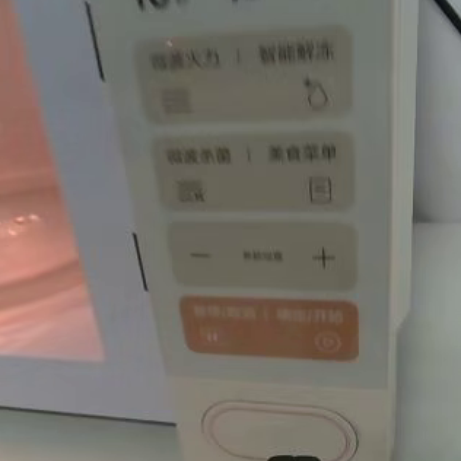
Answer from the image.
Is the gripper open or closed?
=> It can't be determined, because only a small dark shape that may be the gripper's tip shows at the bottom edge.
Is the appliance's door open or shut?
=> The door appears to be shut.
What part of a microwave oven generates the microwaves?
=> The magnetron
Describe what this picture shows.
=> It shows a close-up of a white microwave's control panel with beige and orange buttons labelled in Chinese, next to a door window with a warm glow inside.
